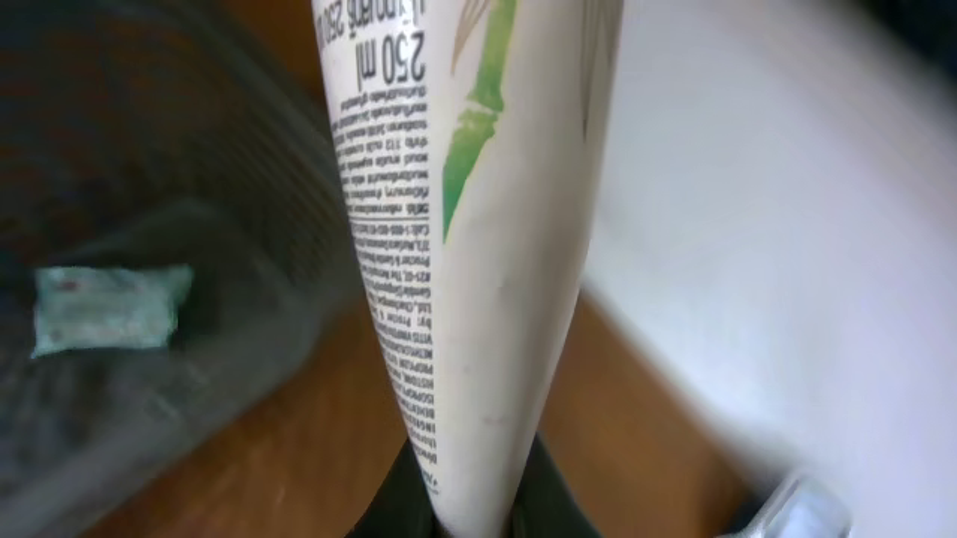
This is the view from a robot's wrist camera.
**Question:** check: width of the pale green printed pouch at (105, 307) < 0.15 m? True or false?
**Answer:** true

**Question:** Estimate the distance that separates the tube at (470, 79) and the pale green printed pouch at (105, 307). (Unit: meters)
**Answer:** roughly 0.507 m

